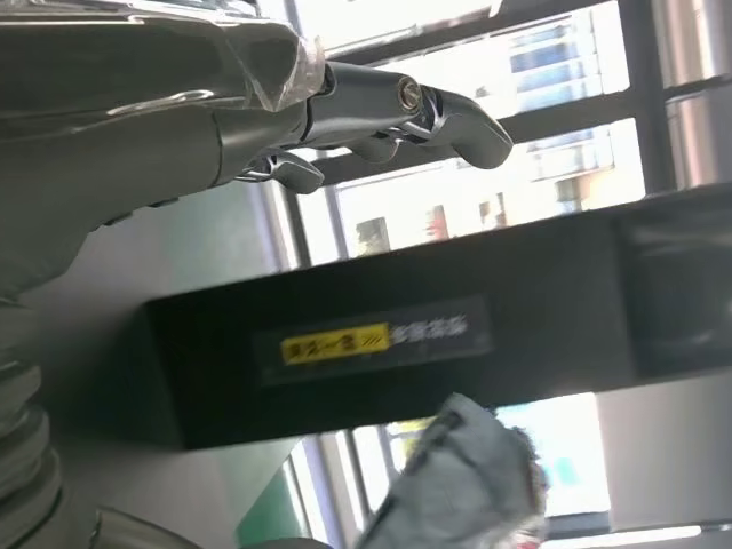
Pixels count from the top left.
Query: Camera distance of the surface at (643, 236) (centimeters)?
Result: 37.8 cm
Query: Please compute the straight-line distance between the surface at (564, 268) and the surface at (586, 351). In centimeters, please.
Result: 7.1 cm
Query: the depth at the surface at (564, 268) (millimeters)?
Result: 389 mm
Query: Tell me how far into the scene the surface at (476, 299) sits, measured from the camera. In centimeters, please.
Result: 40.4 cm
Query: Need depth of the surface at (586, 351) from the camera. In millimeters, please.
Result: 395 mm
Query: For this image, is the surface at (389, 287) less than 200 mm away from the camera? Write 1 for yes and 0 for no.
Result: 0
